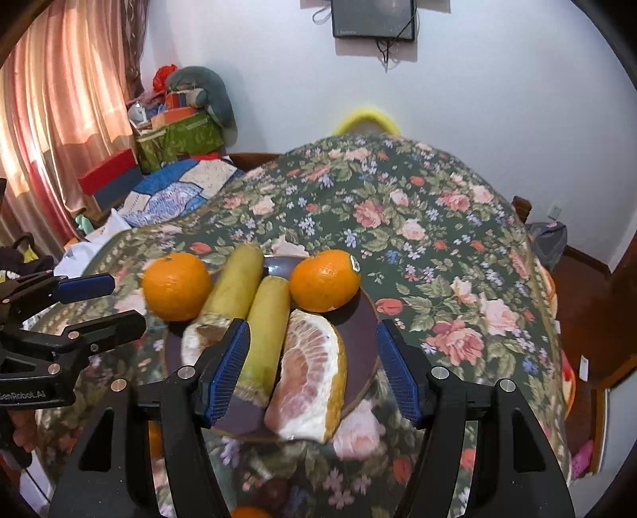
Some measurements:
What is the true 3D distance from the dark plate at pixel (364, 319) to point (206, 170)?
[1] 45.2 cm
[2] 177.7 cm
[3] 89.7 cm
[4] 22.8 cm
[3]
If I'm looking through this camera, how far away is point (255, 73)?
[1] 182.1 cm
[2] 112.6 cm
[2]
How far does the dark plate at pixel (364, 319) lie from the point of view of this shot?
[1] 20.7 cm
[2] 10.0 cm
[1]
What depth would a depth sensor at the camera report for point (206, 170)?
[1] 151.0 cm
[2] 85.6 cm
[2]
For this image, determine the depth of point (299, 227).
[1] 15.7 cm
[2] 32.3 cm
[2]
How far from point (249, 78) is point (114, 363)?
[1] 256.8 cm
[2] 98.6 cm
[3] 159.1 cm
[3]
